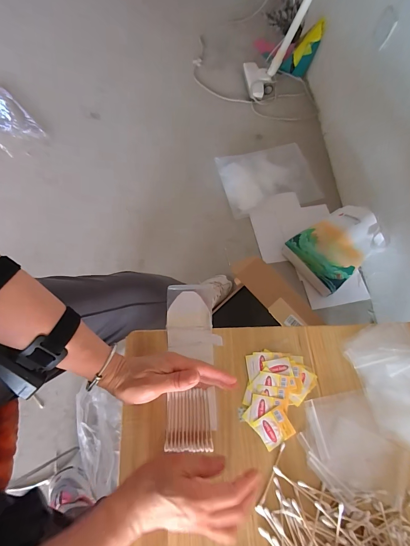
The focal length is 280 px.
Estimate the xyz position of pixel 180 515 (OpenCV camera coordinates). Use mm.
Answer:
(-24, 235, 276)

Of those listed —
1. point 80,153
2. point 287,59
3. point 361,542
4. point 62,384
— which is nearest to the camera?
point 361,542

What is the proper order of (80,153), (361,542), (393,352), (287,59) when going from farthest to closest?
(287,59), (80,153), (393,352), (361,542)

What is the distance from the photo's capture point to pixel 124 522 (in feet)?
0.882

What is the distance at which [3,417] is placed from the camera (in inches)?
17.00

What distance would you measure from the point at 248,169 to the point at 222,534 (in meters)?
1.467

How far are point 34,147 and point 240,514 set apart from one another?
1891 millimetres

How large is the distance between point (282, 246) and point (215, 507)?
104.1 centimetres

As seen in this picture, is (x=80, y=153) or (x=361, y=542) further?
(x=80, y=153)

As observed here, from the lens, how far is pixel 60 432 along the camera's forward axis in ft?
2.820

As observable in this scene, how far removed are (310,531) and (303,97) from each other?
92.80 inches

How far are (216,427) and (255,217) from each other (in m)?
1.084

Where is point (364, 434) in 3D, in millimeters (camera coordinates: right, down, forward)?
(212, 216, 378)

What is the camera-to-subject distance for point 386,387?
1.297ft

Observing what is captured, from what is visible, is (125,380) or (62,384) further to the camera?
(62,384)

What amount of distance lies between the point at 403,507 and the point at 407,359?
0.599ft

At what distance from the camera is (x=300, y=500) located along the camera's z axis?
1.141ft

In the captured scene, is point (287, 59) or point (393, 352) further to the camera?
point (287, 59)

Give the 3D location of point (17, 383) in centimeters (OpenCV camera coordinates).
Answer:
(-21.1, 12.4, 32.0)

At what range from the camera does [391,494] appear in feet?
1.166

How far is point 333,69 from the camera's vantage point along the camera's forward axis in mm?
1711

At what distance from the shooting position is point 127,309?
1.552ft

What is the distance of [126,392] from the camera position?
31.5 cm
